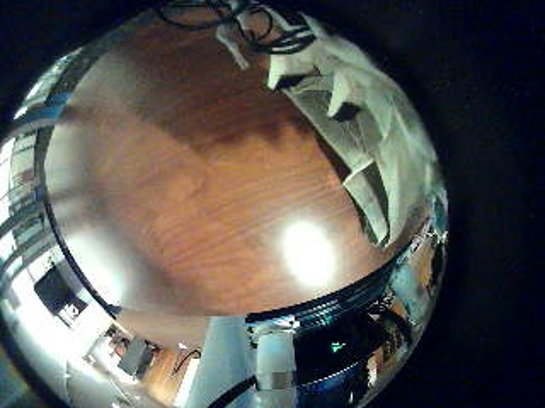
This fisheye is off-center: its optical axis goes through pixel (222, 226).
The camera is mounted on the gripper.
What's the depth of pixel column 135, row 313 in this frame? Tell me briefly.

Around 1715 millimetres.

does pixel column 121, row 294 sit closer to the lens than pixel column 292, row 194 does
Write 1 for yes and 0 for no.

0

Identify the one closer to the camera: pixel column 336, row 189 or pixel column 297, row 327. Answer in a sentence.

The closer one is pixel column 336, row 189.

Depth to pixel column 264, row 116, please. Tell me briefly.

About 75 millimetres from the camera.

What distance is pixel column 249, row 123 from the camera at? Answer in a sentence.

Its depth is about 80 millimetres.

